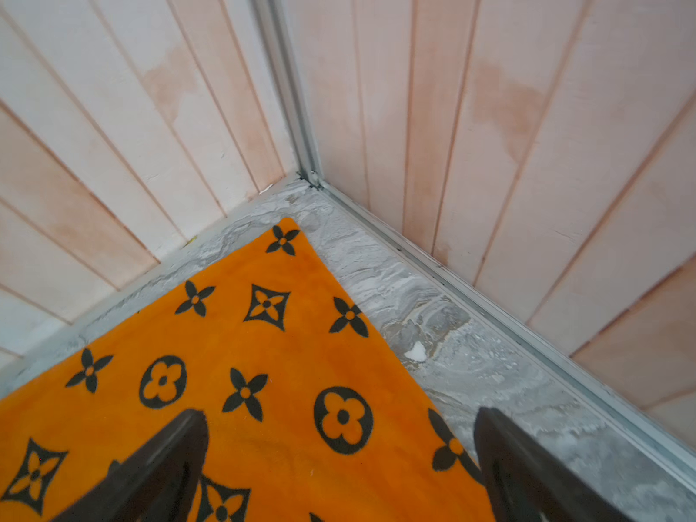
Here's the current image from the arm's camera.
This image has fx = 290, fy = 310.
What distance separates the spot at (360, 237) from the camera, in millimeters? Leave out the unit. 394
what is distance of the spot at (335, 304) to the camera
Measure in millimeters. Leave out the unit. 340
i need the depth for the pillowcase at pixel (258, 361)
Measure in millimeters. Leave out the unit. 314
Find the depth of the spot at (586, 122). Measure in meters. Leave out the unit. 0.181
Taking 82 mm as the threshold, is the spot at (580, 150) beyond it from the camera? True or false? true
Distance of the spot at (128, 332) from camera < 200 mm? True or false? false
